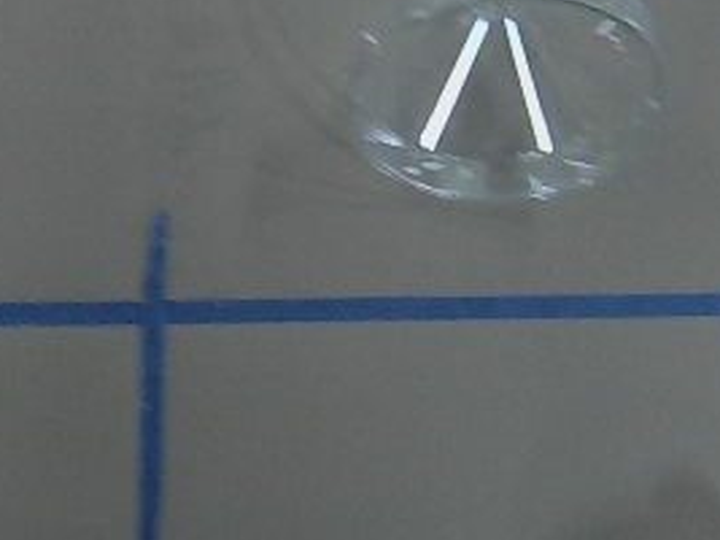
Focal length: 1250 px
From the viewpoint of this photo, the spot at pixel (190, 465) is 19.3 inches away.
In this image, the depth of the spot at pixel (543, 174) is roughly 20.8 inches.
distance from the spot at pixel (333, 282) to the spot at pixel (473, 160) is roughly 3.0 inches
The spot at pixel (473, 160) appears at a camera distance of 20.5 inches.
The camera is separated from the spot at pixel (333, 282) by 20.0 inches.
